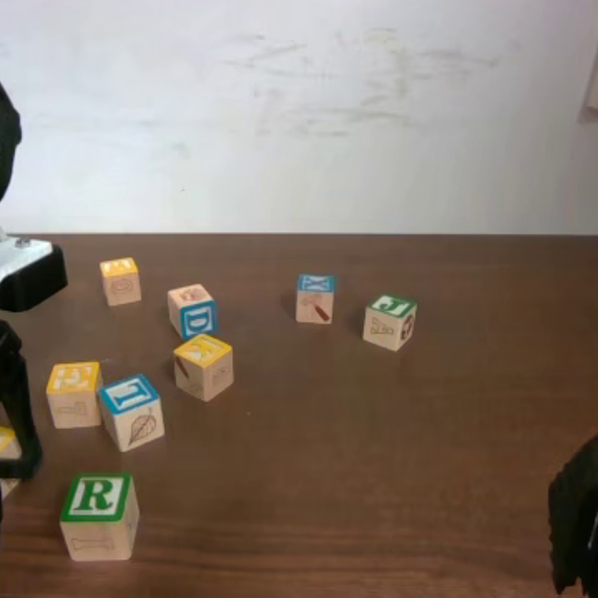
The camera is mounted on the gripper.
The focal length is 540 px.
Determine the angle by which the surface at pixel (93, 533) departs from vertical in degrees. About 0°.
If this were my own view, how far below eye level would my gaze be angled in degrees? About 30°.
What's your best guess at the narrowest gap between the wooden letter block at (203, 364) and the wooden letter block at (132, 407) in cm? About 3cm.
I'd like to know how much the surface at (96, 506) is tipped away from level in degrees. About 1°.
